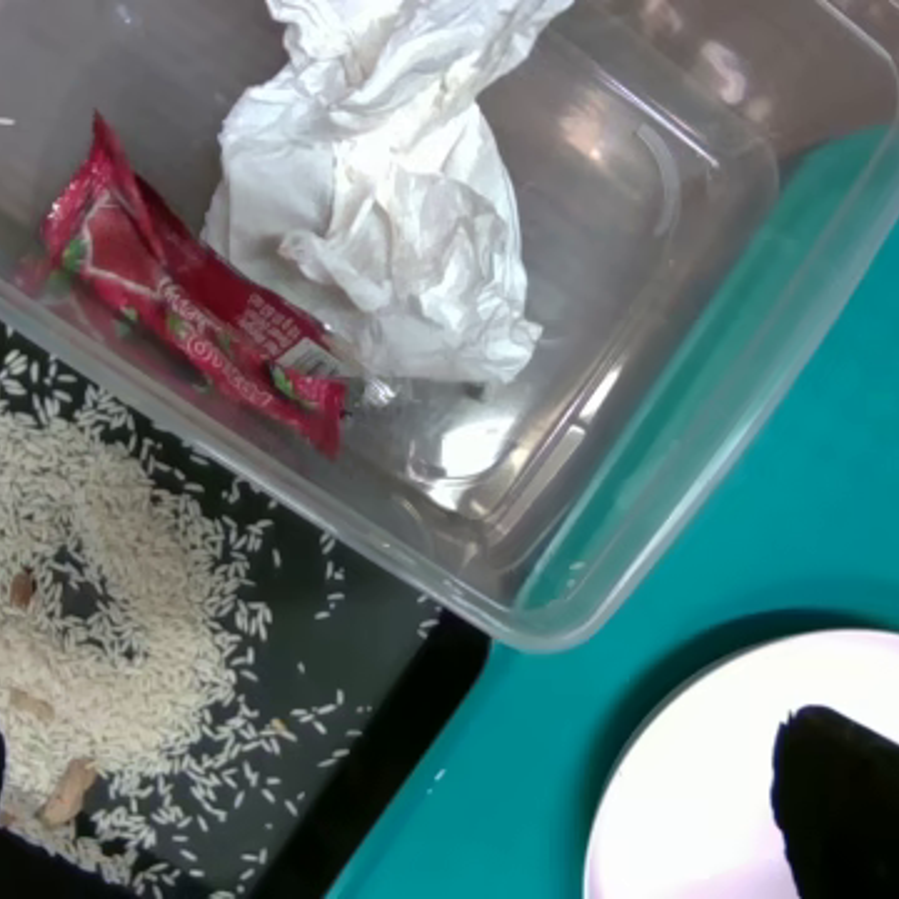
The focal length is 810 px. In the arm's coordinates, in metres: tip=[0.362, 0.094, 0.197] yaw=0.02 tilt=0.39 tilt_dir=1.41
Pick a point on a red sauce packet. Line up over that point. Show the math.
Red sauce packet: pixel (121, 240)
Where the gripper would land: (356, 559)
Gap right in the picture ~ -0.071 m
Gap up in the picture ~ 0.086 m
Picture right, in the arm's axes = (cos(yaw), sin(yaw)) = (cos(0.02), sin(0.02)) = (1.000, 0.020)
Picture up, in the arm's axes = (-sin(yaw), cos(yaw)) = (-0.020, 1.000)
Move = gap right * picture right + gap up * picture up = -0.071 * (1.000, 0.020) + 0.086 * (-0.020, 1.000) = (-0.073, 0.085) m
Target = tip + move = (0.362, 0.094) + (-0.073, 0.085) = (0.289, 0.179) m
Distance to move = sqrt((-0.073)**2 + 0.085**2) = 0.112 m
Lined up before the move (within 0.02 m)? 0.112 >= 0.02, so no
